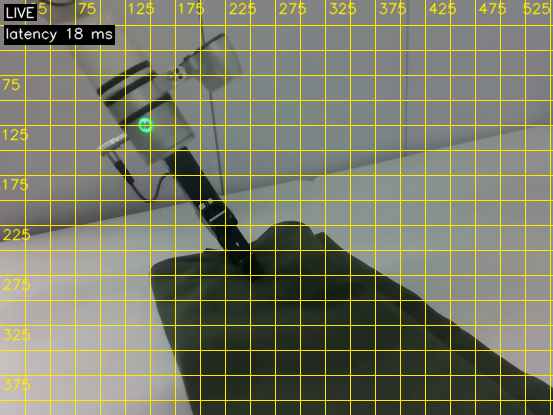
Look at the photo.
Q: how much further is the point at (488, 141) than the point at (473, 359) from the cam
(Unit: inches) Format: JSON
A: {"answer_in": 25.8}
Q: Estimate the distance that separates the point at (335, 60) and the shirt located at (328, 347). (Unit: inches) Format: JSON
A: {"answer_in": 23.9}
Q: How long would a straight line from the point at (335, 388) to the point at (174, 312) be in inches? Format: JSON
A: {"answer_in": 7.6}
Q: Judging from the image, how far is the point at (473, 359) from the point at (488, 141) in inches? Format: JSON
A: {"answer_in": 29.7}
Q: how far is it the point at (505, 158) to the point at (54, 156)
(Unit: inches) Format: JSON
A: {"answer_in": 30.1}
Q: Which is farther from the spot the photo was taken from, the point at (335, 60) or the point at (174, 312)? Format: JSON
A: {"answer": "point at (335, 60)"}
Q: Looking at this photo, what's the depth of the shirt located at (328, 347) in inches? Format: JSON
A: {"answer_in": 18.0}
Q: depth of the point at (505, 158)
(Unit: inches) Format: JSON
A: {"answer_in": 37.7}
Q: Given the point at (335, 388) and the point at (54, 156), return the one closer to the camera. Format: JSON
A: {"answer": "point at (335, 388)"}
